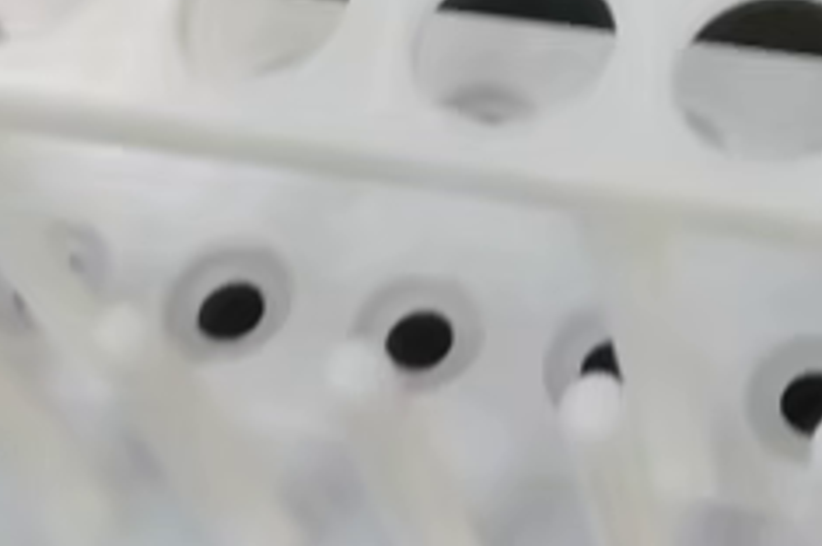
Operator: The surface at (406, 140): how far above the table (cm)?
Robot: Its height is 8.9 cm.
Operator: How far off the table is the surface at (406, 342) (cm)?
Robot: It's 0.0 cm up.
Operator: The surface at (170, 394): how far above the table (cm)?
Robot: It's 5.7 cm up.
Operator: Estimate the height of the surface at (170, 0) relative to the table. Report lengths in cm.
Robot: It's 8.8 cm up.
